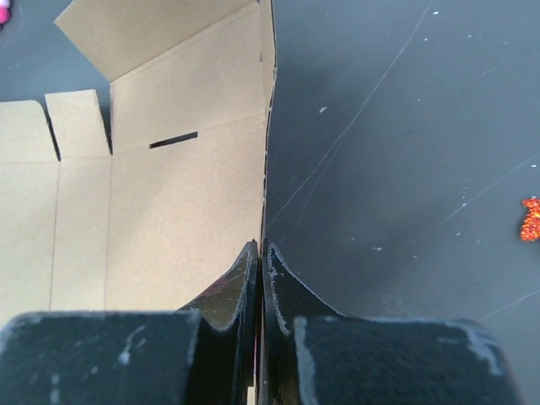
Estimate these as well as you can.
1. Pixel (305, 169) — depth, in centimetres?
25.5 cm
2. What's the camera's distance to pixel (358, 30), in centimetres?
25.4 cm
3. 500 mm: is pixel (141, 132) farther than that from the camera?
no
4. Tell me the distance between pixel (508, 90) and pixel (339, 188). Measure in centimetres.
13.3 cm
